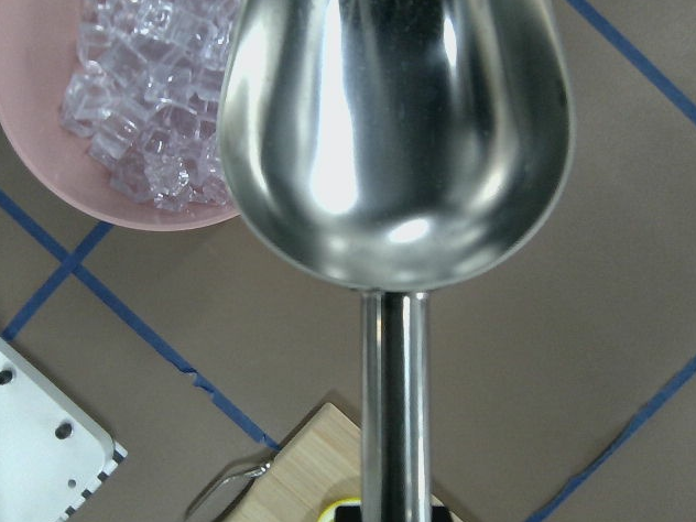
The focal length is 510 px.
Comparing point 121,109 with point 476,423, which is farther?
point 476,423

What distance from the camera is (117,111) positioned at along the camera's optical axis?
0.316 meters

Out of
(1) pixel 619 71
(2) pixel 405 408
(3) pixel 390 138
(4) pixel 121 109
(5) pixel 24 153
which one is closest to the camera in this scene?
(2) pixel 405 408

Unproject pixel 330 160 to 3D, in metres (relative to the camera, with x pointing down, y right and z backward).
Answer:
(-0.027, -0.005, -0.139)

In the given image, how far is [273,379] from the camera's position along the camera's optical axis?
388mm

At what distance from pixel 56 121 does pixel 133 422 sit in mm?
225

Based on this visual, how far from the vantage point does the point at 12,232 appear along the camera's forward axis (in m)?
0.385

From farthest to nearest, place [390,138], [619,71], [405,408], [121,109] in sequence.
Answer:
[619,71] → [121,109] → [390,138] → [405,408]

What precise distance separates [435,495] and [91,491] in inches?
10.45

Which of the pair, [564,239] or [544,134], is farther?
[564,239]

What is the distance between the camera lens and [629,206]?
1.228ft

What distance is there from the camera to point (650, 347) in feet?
1.247

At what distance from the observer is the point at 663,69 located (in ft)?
1.205

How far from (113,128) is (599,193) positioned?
337 millimetres

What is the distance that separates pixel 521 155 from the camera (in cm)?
14.2

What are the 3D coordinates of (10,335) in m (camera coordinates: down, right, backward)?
(0.057, -0.259, -0.390)

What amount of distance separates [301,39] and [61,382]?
1.180 ft

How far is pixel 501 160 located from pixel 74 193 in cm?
25.0

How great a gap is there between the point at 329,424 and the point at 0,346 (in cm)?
25.4

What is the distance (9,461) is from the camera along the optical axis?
38.1 cm

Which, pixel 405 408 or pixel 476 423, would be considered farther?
pixel 476 423

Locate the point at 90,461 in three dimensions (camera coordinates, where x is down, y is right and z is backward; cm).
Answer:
(15.0, -19.2, -38.1)

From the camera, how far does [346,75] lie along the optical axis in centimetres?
14.0
